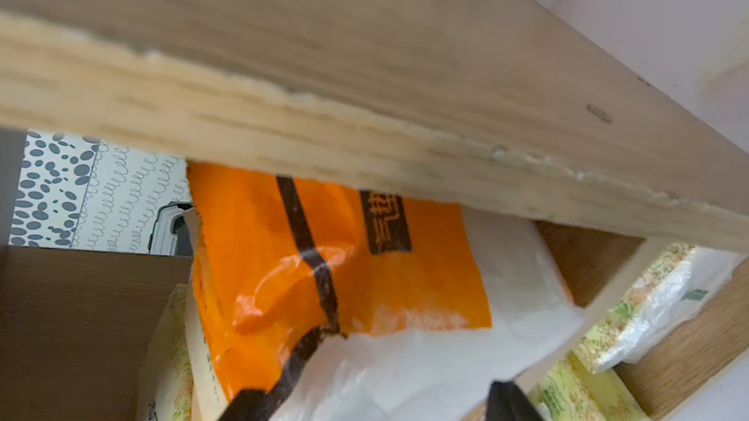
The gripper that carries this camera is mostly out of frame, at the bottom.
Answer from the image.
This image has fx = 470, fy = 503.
### The gripper needs to line up with the orange tissue box @ (x=317, y=269); what side-to-side move does that take?
left 0.5 inches

### Does the robot need to move its hand up or down, as its camera sees things, to point at the orange tissue box @ (x=317, y=269)?
up

### How far forward is the orange tissue box @ (x=317, y=269), measured from the fingertips along where the gripper points?
0.9 inches

